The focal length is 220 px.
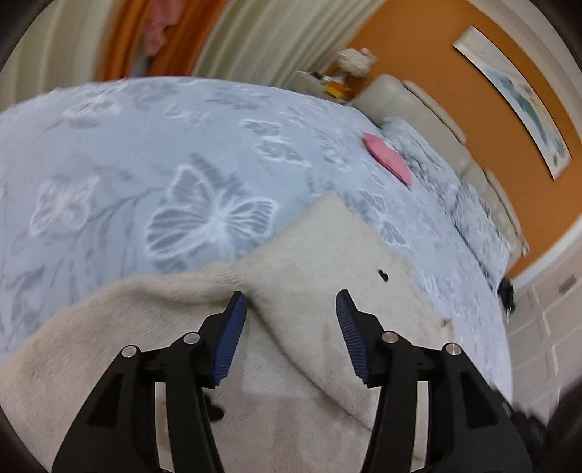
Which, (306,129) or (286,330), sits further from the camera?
(306,129)

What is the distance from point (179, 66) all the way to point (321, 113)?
2.522 ft

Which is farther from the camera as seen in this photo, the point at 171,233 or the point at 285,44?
the point at 285,44

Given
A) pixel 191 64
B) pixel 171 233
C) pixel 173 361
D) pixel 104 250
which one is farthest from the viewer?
pixel 191 64

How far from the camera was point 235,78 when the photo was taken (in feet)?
3.517

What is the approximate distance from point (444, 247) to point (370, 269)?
54.5 centimetres

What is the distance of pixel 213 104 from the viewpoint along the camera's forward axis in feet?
1.034

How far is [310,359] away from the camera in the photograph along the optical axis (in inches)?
5.77

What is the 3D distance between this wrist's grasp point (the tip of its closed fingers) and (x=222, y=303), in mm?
49

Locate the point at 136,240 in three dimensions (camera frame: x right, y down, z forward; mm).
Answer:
(-114, 3, 139)

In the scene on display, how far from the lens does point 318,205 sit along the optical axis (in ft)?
0.895

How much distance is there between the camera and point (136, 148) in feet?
0.593

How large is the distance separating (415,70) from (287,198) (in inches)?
75.36

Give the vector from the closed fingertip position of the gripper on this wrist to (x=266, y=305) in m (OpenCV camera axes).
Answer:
(-0.017, 0.014, 0.022)

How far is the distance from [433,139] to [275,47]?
1198 millimetres

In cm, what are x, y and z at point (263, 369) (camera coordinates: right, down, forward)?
(-1.8, 8.8, 13.0)

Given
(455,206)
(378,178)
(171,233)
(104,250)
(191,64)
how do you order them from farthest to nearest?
(455,206) > (191,64) > (378,178) > (171,233) > (104,250)

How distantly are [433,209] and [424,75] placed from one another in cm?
131.2

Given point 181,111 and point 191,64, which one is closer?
point 181,111

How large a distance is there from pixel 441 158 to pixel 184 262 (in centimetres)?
153.9

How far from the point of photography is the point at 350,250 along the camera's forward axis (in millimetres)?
259

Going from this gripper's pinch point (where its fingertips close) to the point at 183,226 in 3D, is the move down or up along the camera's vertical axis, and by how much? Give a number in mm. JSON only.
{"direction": "up", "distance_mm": 43}

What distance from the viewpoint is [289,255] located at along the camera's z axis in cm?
19.8

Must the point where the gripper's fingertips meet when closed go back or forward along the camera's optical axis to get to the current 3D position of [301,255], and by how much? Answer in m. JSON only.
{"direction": "forward", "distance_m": 0.076}

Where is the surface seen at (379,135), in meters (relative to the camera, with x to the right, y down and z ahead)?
(0.499, -0.568, 1.096)

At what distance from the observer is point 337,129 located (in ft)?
2.060

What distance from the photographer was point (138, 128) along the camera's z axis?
0.196 m
